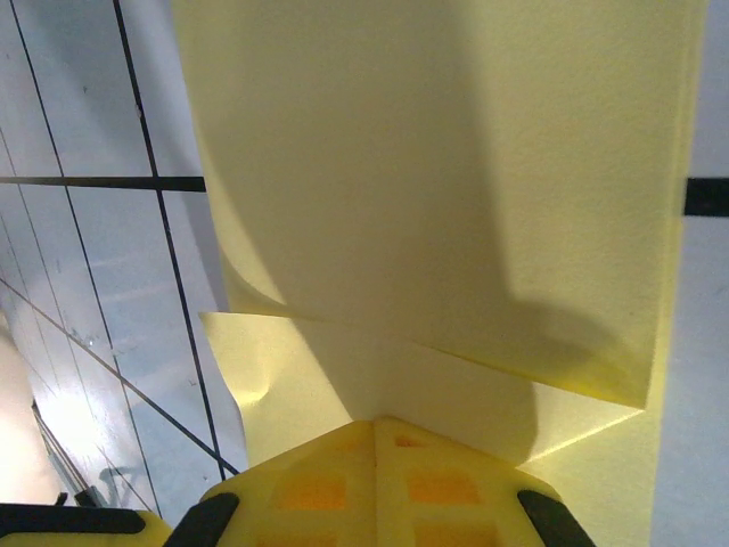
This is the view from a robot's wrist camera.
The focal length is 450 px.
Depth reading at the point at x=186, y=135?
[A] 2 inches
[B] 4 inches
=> B
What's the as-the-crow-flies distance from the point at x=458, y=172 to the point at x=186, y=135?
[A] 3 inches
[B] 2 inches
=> A
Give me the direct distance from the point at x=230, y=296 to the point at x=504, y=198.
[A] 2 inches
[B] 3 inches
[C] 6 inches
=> B
